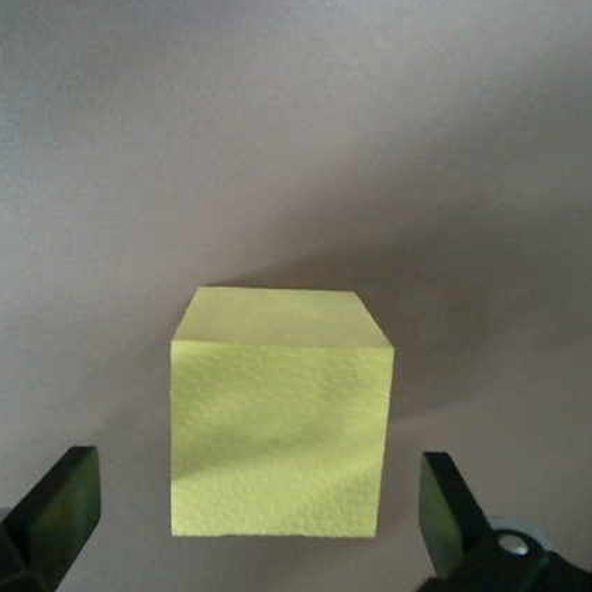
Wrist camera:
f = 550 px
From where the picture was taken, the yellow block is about 14 cm away.
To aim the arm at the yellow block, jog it 1 cm right and 4 cm up.
